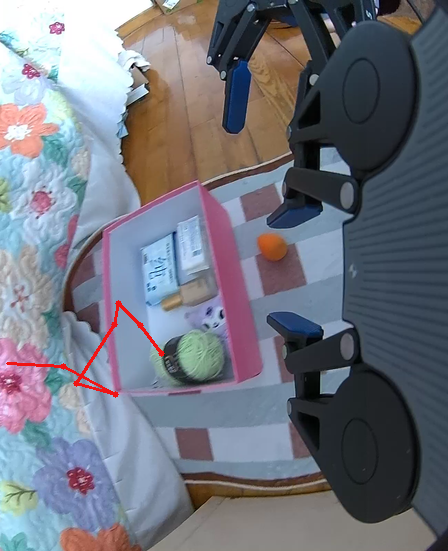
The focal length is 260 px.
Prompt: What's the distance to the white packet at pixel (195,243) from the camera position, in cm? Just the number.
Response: 40.4

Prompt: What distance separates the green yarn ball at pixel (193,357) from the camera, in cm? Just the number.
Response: 32.8

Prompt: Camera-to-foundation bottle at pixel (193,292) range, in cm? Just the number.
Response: 41.4

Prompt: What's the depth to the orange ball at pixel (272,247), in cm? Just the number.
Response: 37.0

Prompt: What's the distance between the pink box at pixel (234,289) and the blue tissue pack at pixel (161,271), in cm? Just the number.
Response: 17.3

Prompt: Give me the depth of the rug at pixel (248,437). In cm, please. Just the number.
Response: 34.5

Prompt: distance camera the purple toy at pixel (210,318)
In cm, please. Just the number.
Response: 38.3

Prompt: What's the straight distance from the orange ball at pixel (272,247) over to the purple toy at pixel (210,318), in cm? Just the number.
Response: 13.8

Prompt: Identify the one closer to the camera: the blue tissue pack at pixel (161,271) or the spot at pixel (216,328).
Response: spot at pixel (216,328)

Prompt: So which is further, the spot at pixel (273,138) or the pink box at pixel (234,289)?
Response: spot at pixel (273,138)

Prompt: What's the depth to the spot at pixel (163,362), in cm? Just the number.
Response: 35.8

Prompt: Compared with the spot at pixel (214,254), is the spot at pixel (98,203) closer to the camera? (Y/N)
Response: N

